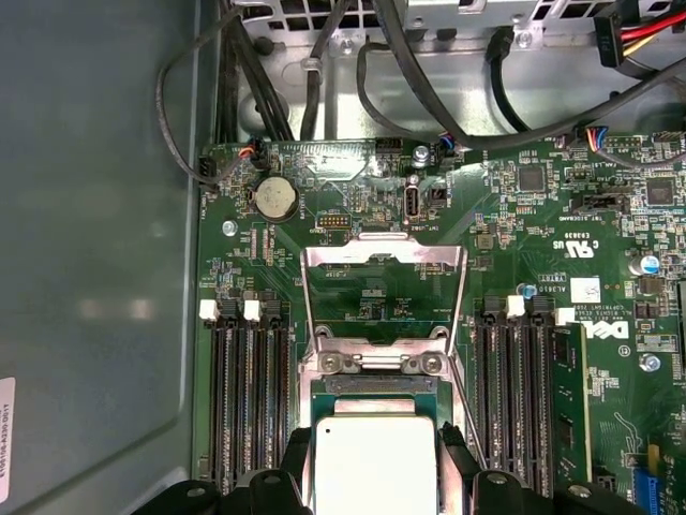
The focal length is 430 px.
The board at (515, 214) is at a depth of 20.1 centimetres.
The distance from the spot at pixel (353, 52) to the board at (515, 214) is 12.1 centimetres.
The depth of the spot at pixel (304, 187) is 21.0 centimetres.
